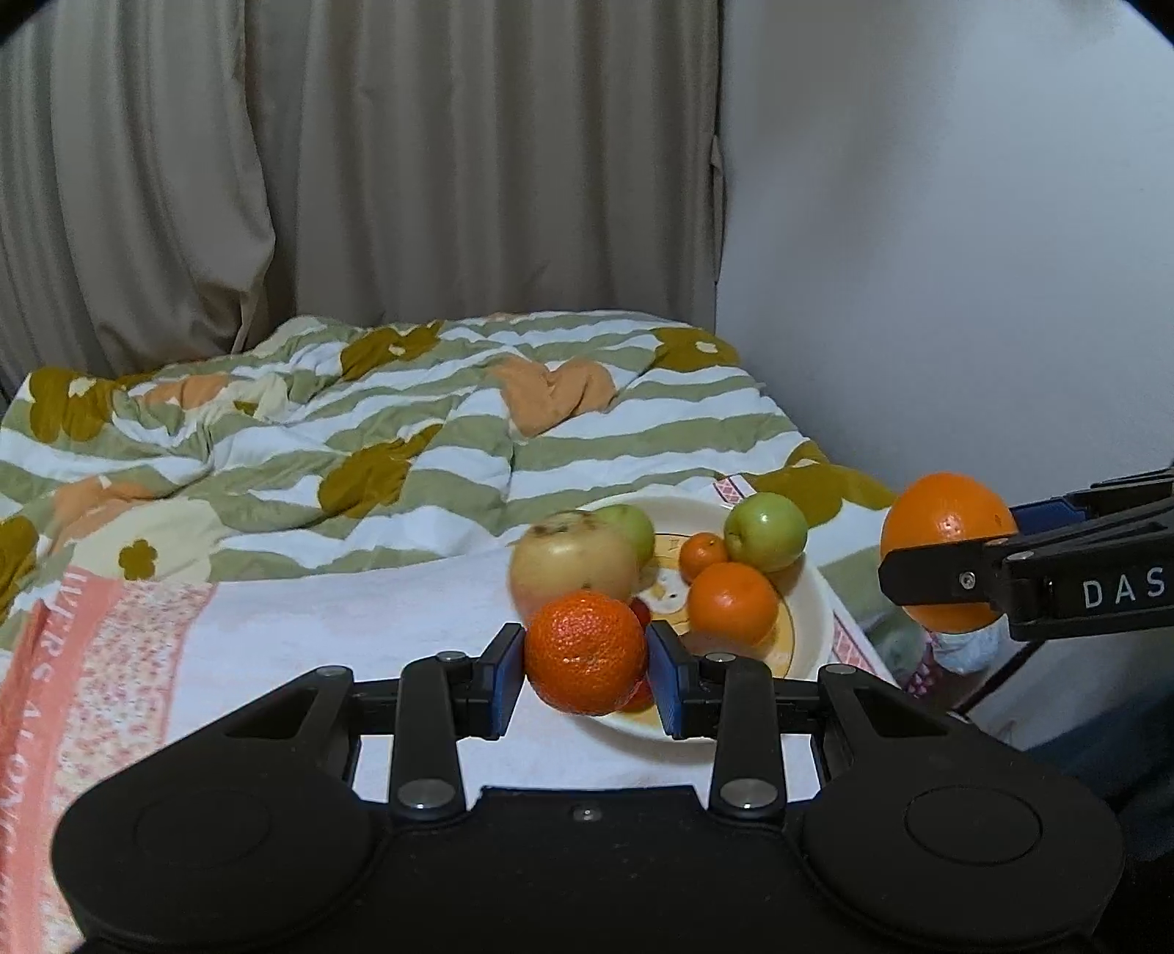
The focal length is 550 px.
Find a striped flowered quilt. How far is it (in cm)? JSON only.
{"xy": [412, 434], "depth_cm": 83.4}
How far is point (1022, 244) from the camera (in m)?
0.488
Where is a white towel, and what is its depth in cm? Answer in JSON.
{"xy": [353, 624], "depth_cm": 34.3}
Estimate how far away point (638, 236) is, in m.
1.336
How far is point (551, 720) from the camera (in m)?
0.299
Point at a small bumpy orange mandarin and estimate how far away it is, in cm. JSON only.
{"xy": [585, 654], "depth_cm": 13.7}
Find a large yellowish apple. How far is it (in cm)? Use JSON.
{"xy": [573, 566], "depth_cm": 27.9}
